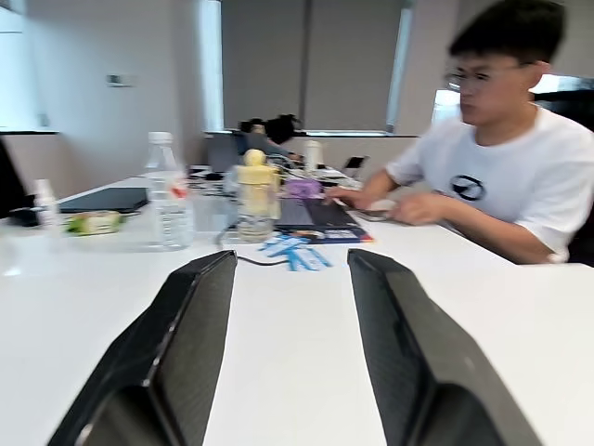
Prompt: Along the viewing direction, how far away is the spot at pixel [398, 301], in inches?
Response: Depth: 2.5 in.

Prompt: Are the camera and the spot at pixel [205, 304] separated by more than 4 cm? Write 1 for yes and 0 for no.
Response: 1

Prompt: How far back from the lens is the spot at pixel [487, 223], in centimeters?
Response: Somewhere near 67.6 cm.

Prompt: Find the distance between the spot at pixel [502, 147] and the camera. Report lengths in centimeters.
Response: About 69.0 cm from the camera.

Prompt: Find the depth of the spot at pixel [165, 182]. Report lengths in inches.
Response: Roughly 19.8 in.

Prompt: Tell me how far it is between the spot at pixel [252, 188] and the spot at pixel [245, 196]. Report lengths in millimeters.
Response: It comes to 23 mm.

